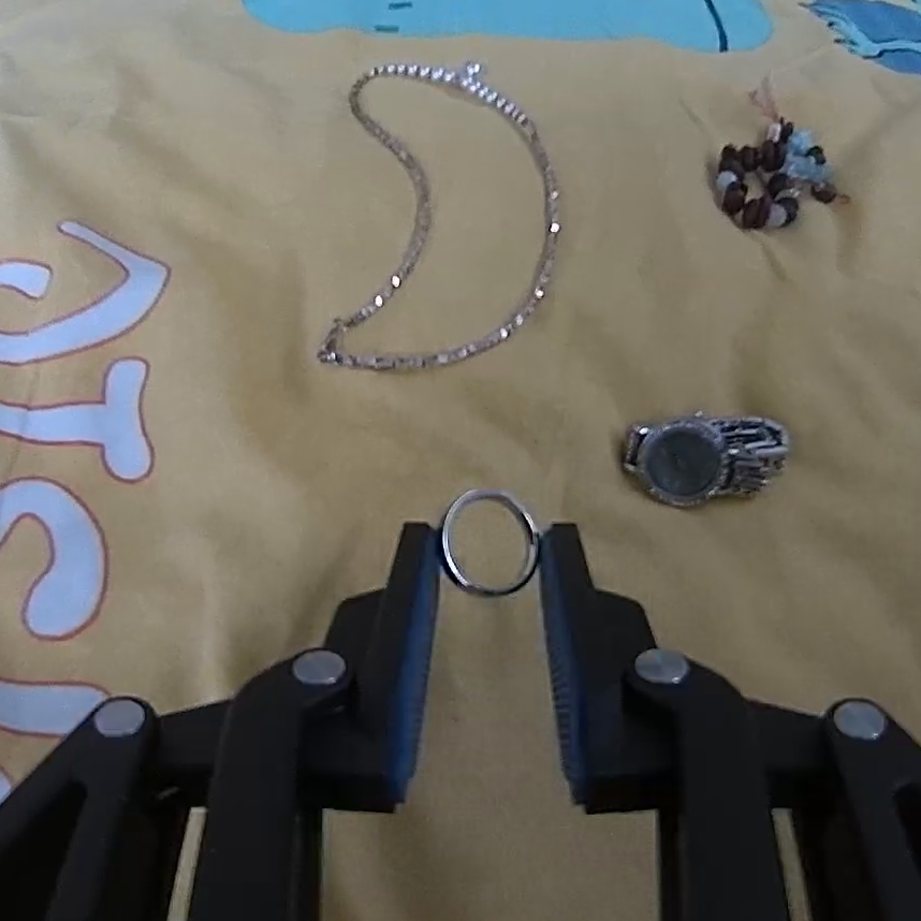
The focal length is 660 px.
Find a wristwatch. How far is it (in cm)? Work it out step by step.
Position in the image: (700, 456)
Edges: (700, 416), (713, 500)
Span in the image = sqrt((713 - 700)^2 + (500 - 416)^2) = 85 px
Actual span: about 2.1 cm
Depth = focal length * actual span / span in the image = 660 * 2.1 / 85 = 16.3 cm
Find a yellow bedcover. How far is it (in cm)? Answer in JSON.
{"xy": [178, 163], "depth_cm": 22.7}
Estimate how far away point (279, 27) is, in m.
0.298
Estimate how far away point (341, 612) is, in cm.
9.7
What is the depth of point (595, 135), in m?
0.235
